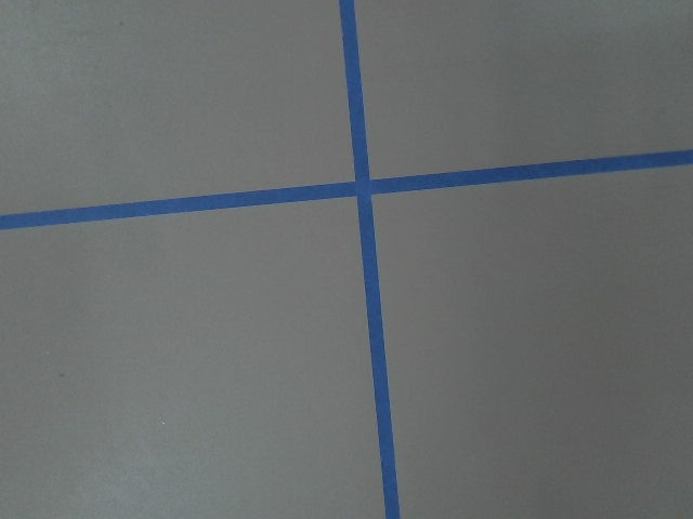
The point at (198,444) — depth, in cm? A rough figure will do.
Around 35 cm.
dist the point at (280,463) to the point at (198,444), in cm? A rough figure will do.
I get 6 cm.
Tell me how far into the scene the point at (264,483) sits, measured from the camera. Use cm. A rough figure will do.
That's 35 cm.
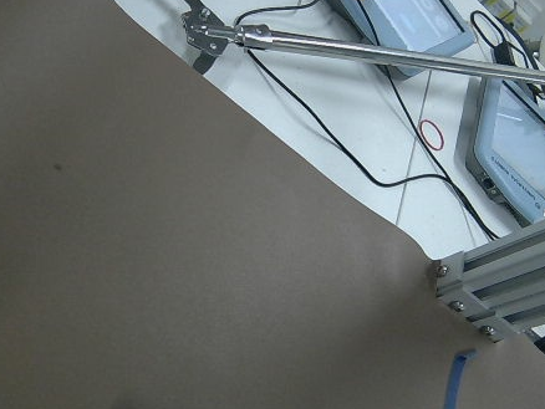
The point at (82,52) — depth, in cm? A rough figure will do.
Around 32 cm.
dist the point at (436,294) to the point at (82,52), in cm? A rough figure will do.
I get 28 cm.
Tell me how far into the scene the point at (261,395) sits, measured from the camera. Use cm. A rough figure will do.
That's 30 cm.
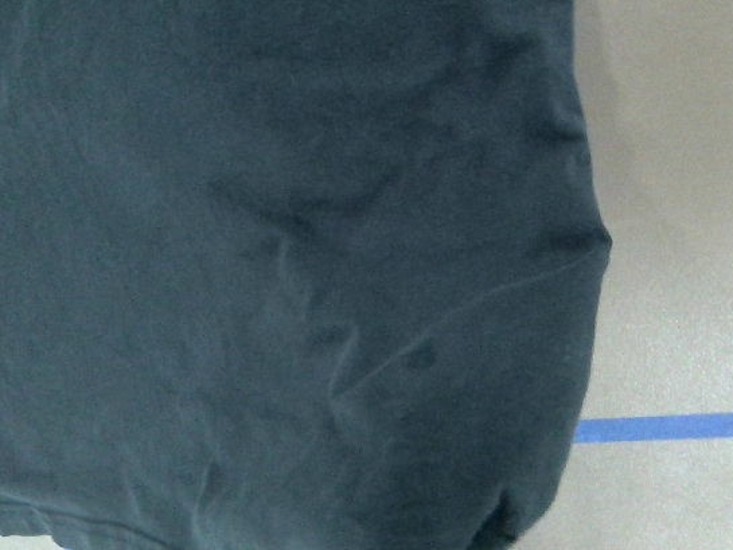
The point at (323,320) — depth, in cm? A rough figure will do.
Around 24 cm.
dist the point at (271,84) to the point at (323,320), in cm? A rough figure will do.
I get 9 cm.
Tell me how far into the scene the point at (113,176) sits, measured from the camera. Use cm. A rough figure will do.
That's 25 cm.
